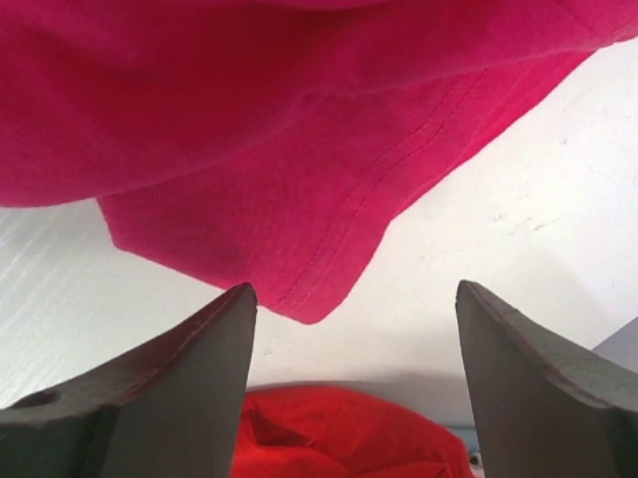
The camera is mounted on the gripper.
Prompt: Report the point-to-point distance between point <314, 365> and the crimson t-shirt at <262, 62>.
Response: 16.0 centimeters

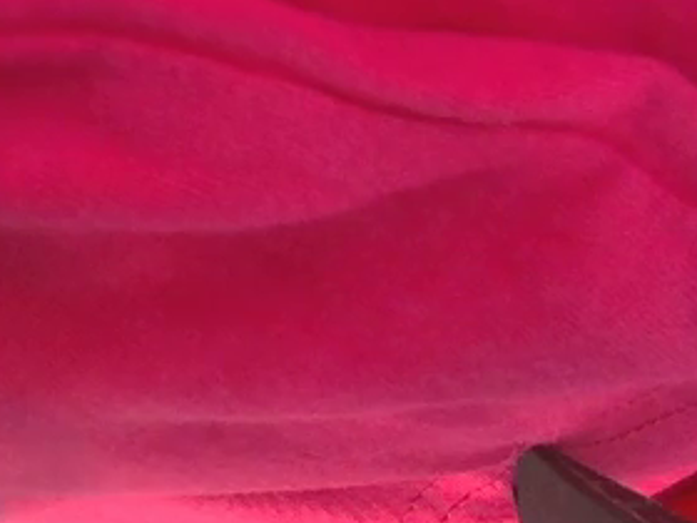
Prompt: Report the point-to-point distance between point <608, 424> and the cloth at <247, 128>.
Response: 6.7 centimeters

